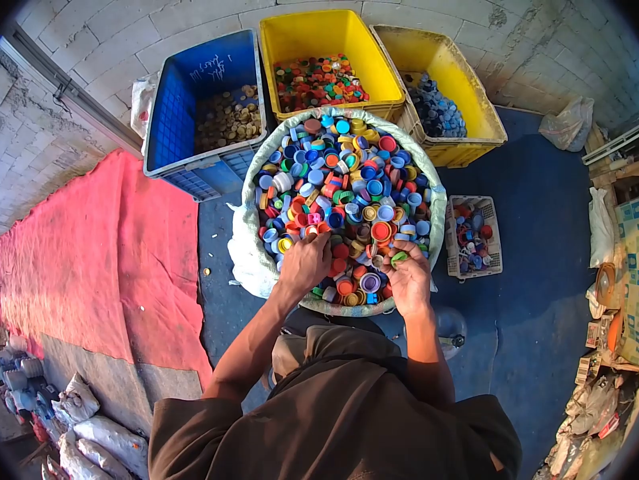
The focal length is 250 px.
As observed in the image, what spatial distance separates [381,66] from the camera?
0.71 m

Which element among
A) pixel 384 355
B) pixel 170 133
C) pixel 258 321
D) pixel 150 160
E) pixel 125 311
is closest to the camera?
pixel 258 321

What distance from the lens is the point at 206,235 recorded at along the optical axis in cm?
138.7

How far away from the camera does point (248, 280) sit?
89.4 centimetres

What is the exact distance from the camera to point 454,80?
2.764 ft

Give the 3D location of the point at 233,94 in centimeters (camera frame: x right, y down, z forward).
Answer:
(-42.0, -71.0, 99.6)

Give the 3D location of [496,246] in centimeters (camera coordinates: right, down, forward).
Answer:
(109.6, 3.7, 122.9)

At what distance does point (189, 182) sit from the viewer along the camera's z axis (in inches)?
29.61

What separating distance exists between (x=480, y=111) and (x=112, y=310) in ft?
8.63

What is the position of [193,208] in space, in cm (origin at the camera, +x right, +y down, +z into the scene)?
(-77.7, -19.4, 136.8)

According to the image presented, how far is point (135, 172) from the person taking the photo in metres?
1.40

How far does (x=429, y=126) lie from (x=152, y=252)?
5.671ft

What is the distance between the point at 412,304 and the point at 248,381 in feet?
1.00

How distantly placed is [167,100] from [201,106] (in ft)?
0.99

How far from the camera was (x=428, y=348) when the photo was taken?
0.36m

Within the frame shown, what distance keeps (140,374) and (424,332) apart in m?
2.05

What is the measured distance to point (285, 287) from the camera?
1.300 ft

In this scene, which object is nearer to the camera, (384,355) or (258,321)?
(258,321)

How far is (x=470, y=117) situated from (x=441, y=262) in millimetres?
847

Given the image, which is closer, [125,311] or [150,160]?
[150,160]

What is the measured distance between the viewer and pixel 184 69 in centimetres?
78.0

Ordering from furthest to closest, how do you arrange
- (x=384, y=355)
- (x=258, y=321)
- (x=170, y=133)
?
1. (x=170, y=133)
2. (x=384, y=355)
3. (x=258, y=321)
